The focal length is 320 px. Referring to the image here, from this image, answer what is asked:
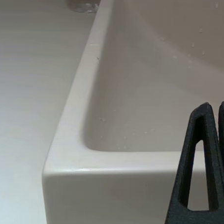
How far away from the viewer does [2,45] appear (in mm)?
442

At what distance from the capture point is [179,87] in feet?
1.377

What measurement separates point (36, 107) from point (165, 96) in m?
0.144

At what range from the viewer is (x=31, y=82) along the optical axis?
37.1 cm

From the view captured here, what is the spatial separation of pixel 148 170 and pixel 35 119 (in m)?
0.169

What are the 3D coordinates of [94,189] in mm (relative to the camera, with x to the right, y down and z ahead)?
(-9, 43, 184)

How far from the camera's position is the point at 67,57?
1.339 ft

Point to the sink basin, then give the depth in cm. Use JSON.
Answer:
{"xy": [176, 84], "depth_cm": 42.1}

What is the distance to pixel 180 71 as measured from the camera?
0.453m

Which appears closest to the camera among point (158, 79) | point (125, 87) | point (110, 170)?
point (110, 170)

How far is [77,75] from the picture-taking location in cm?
25.4

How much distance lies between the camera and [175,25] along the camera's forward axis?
46.0 cm

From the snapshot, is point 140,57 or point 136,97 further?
point 140,57

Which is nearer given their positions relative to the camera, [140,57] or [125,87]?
[125,87]

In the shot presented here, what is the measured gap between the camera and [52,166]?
18.2 centimetres

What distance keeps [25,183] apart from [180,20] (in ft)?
1.038

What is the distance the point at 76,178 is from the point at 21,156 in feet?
0.372

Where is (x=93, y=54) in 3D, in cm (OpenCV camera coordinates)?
(-1.4, -4.8, 28.2)
